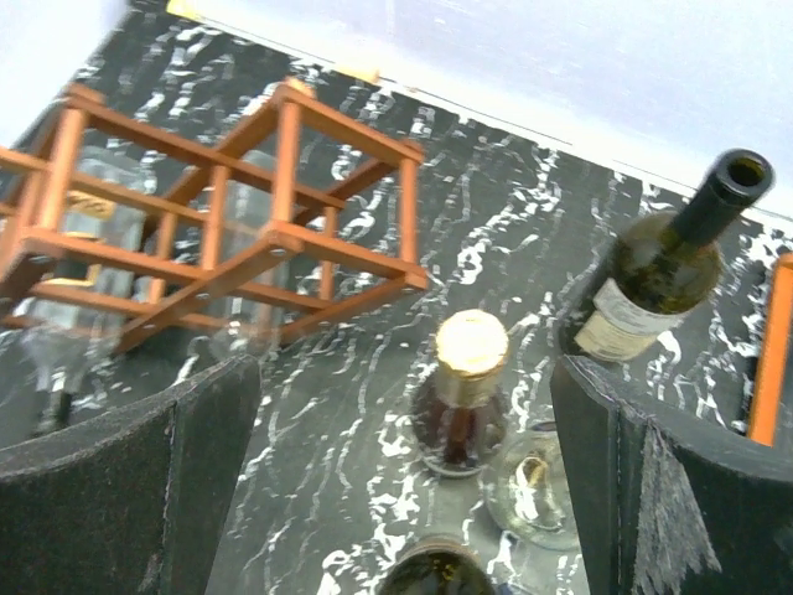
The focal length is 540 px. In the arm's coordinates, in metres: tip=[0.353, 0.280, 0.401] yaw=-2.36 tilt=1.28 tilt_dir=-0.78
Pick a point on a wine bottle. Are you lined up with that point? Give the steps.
Wine bottle: pixel (658, 272)
Spot straight below the gripper: (442, 484)
Offset right in the picture ≈ 0.150 m
Offset up in the picture ≈ 0.113 m
Picture right, in the arm's axes = (cos(yaw), sin(yaw)) = (cos(-2.36), sin(-2.36)) = (-0.710, -0.704)
Picture up, in the arm's axes = (-sin(yaw), cos(yaw)) = (0.704, -0.710)
Move = offset right · picture right + offset up · picture up = 0.150 · (-0.710, -0.704) + 0.113 · (0.704, -0.710) = (-0.027, -0.186) m
Goal = tip + move = (0.353, 0.280) + (-0.027, -0.186) = (0.326, 0.094) m
Distance to move = √((-0.027)² + (-0.186)²) = 0.188 m
Lined up (within 0.02 m)? 0.188 ≥ 0.02, so no
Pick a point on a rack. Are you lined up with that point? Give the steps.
Rack: pixel (30, 247)
Spot straight below the gripper: (442, 484)
Offset right in the picture ≈ -0.247 m
Offset up in the picture ≈ 0.123 m
Picture right, in the arm's axes = (cos(yaw), sin(yaw)) = (cos(-2.36), sin(-2.36)) = (-0.710, -0.704)
Picture up, in the arm's axes = (-sin(yaw), cos(yaw)) = (0.704, -0.710)
Move = offset right · picture right + offset up · picture up = -0.247 · (-0.710, -0.704) + 0.123 · (0.704, -0.710) = (0.262, 0.087) m
Goal = tip + move = (0.353, 0.280) + (0.262, 0.087) = (0.615, 0.367) m
Distance to move = √(0.262² + 0.087²) = 0.276 m
Lined up (within 0.02 m)? 0.276 ≥ 0.02, so no
